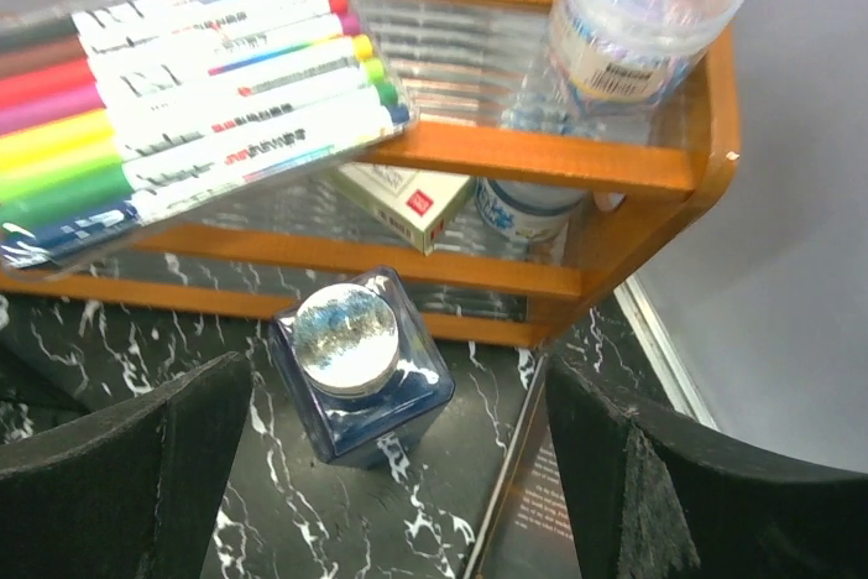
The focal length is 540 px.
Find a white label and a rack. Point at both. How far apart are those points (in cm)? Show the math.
White label: at (608, 79), depth ≈ 19.2 cm
Rack: at (670, 173), depth ≈ 20.7 cm
Difference across the image ≈ 4.2 cm
Depth difference = 20.7 - 19.2 = 1.5 cm
Straight-line distance = √(difference across the image² + depth difference²) = √(4.2² + 1.5²) = 4.5 cm
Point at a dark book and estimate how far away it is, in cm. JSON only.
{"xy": [521, 562], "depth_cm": 41.9}
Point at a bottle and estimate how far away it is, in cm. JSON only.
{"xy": [357, 358], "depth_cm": 16.4}
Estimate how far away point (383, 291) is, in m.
0.194
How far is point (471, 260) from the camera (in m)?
0.339
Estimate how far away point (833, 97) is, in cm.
29.9
